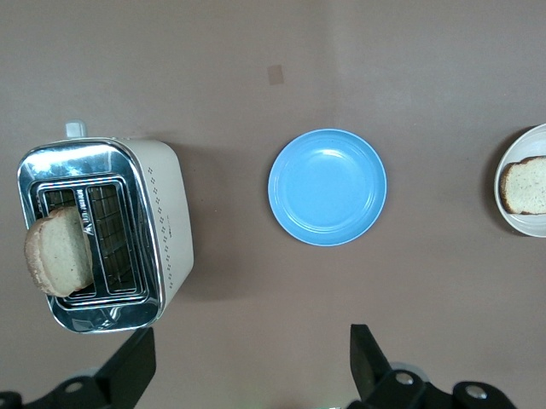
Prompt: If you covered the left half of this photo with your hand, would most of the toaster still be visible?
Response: no

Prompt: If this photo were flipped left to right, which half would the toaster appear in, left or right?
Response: right

